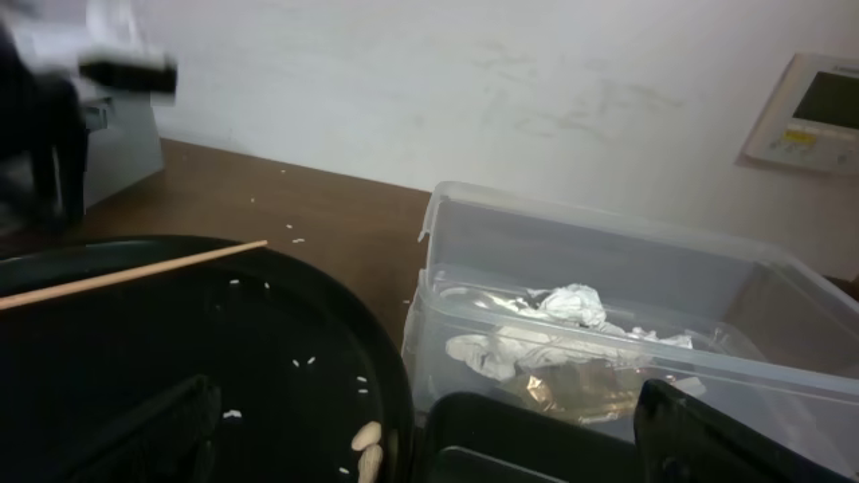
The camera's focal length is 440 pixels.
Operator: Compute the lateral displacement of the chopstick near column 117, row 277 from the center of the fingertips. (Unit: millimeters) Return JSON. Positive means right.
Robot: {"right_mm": -252}
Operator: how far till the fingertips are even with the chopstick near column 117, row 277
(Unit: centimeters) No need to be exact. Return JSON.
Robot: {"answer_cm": 23}
